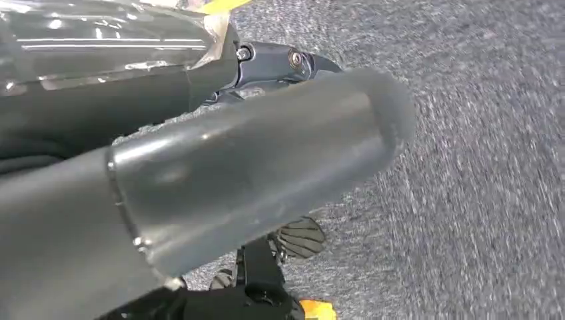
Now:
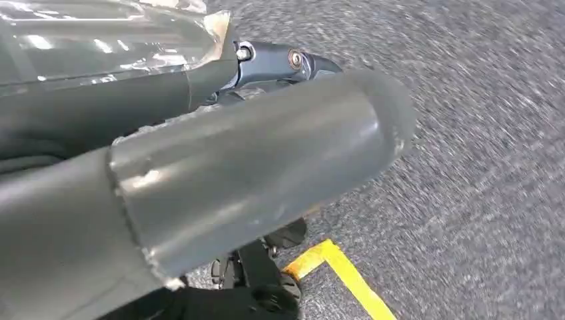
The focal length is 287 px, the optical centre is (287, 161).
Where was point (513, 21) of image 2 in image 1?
[527, 12]
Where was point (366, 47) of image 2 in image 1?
[375, 44]
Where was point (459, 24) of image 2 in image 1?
[470, 17]
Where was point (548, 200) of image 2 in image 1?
out of view
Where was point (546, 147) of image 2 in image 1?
out of view
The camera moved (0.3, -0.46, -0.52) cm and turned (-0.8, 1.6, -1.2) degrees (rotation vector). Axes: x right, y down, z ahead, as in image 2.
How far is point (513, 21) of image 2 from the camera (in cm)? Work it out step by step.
Same point in image 1: (527, 12)
Lens distortion: small
Without the rotation = (527, 12) rotated by (0.8, -1.6, 1.2) degrees = (518, 15)
Parallax in y = 15 - 21 = -6 px, too small to triangulate
Depth by eye ≈ 36.6 cm
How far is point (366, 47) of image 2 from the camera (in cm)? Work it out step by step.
Same point in image 1: (375, 44)
Lens distortion: small
Without the rotation = (375, 44) rotated by (0.8, -1.6, 1.2) degrees = (369, 42)
Parallax in y = 42 - 47 = -5 px, too small to triangulate
Depth by eye ≈ 40.1 cm
